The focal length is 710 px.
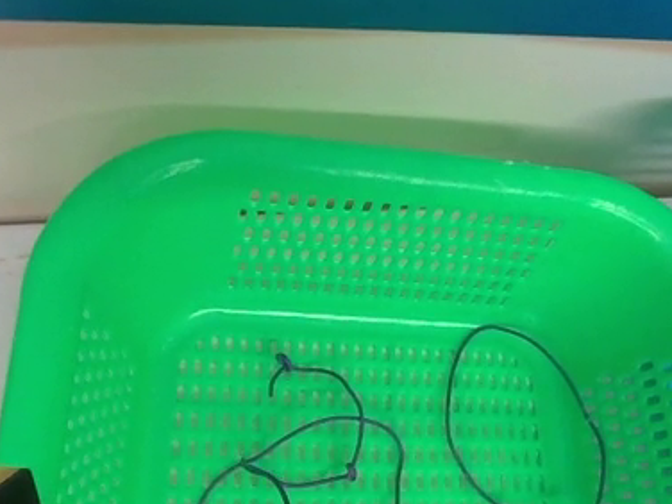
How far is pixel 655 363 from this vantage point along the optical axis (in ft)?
0.95

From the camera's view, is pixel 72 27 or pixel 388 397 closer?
pixel 72 27

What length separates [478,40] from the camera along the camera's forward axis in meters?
0.26

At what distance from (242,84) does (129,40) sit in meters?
0.05

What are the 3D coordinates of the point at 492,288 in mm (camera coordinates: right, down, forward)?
(72, 17, 324)

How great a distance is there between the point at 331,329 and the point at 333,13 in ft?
0.48

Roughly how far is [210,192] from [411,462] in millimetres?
150

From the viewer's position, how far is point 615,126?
33.3 centimetres

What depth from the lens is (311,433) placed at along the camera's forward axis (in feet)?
1.01

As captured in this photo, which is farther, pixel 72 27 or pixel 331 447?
pixel 331 447

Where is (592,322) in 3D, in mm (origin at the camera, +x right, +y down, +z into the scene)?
(115, 32, 314)

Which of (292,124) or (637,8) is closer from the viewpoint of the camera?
(637,8)

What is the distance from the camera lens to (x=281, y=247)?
0.29 m

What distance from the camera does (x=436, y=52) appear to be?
0.26 metres

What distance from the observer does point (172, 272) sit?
0.28 m

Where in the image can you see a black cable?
(352,472)

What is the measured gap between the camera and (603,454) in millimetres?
310

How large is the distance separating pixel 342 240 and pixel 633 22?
0.462 ft

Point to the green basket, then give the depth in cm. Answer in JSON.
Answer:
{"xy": [333, 161], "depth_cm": 25.9}
